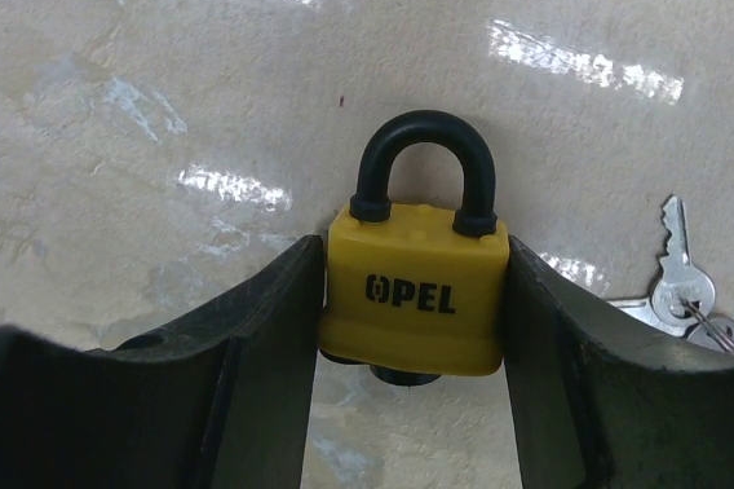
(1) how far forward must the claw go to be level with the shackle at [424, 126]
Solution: Roughly 7 millimeters ahead of the tips.
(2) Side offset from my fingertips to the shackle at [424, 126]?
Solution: 3 millimeters right to line up with the shackle at [424, 126].
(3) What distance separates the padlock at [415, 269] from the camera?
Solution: About 124 millimeters.
